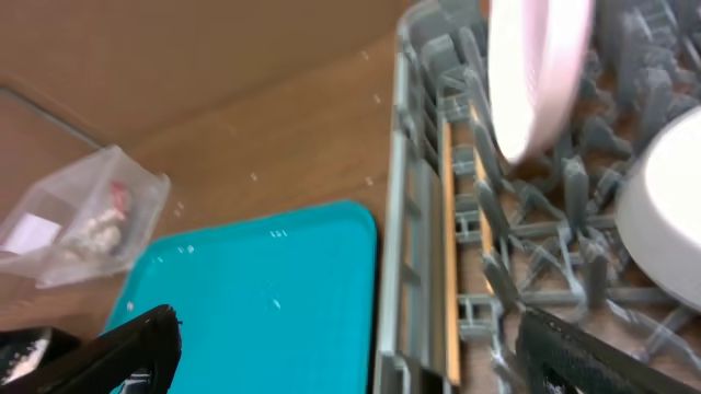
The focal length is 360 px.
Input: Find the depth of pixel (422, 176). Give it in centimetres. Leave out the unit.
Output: 28.8
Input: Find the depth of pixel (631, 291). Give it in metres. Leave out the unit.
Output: 0.221
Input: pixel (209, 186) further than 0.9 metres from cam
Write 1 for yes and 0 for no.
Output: 0
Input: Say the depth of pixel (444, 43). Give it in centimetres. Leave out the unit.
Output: 37.2
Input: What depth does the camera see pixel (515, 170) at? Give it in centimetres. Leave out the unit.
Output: 31.3
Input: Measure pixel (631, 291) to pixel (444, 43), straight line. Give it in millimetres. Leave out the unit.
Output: 278
